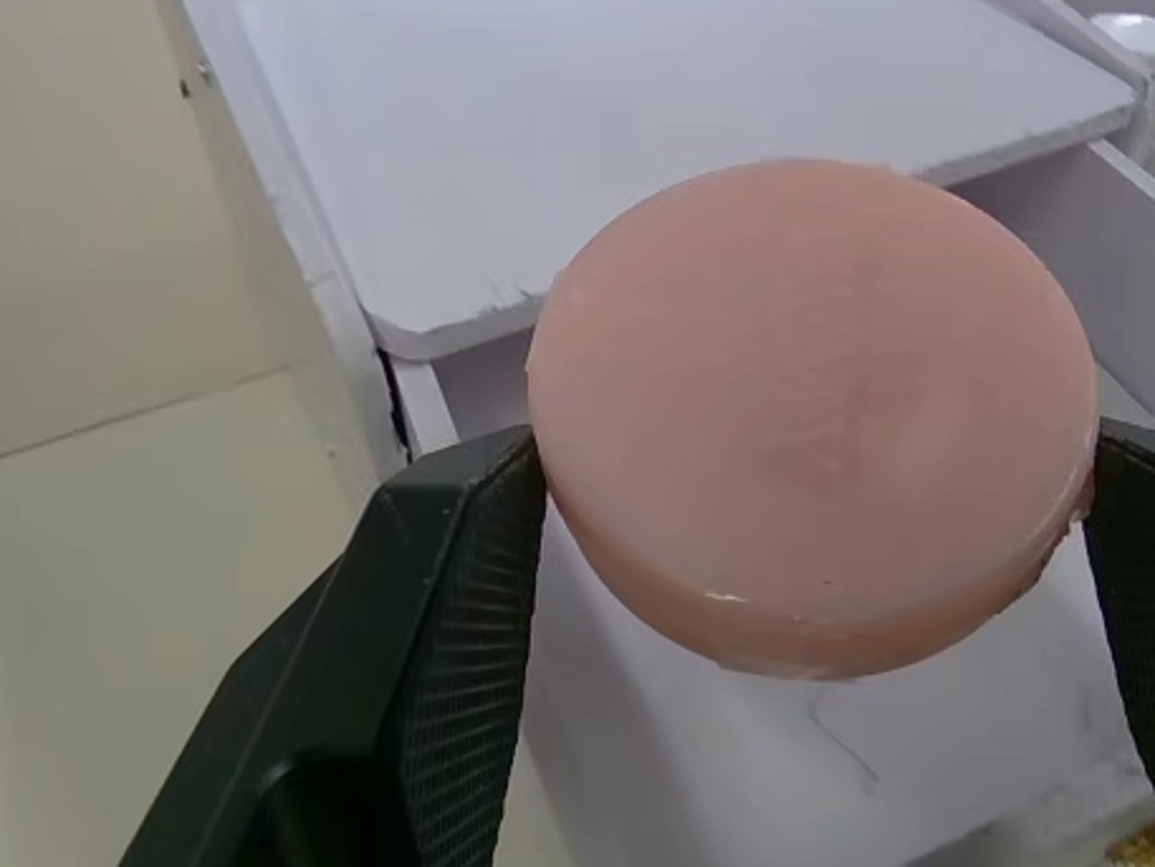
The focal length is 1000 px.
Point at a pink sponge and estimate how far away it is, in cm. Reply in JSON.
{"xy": [812, 382], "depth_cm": 9.4}
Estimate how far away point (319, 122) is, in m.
0.17
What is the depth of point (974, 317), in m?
0.10
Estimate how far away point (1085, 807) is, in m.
0.10
